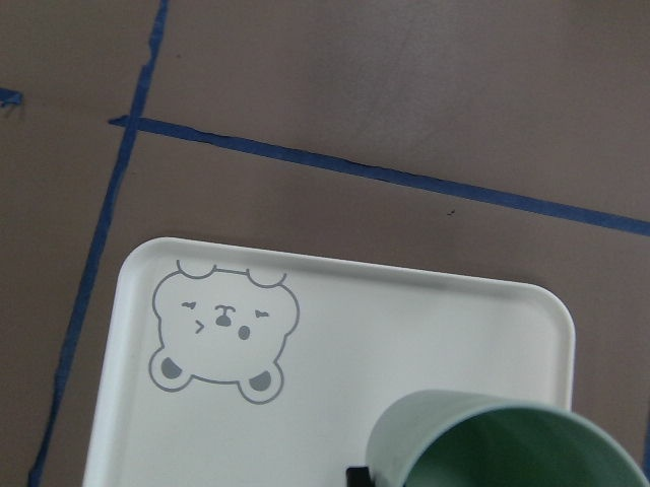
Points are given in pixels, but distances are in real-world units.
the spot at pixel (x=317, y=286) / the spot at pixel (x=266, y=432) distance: 10.4 cm
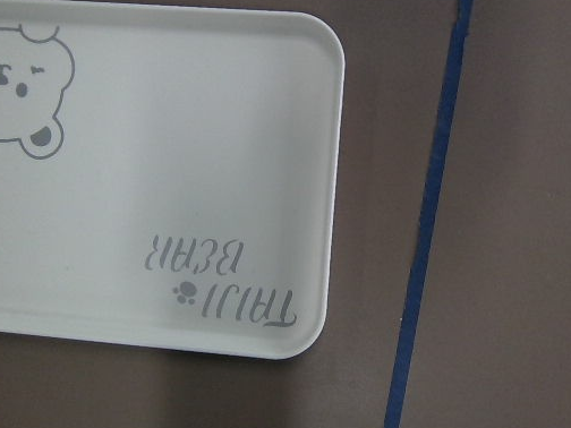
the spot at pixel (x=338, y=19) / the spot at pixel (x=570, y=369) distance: 27.2 cm
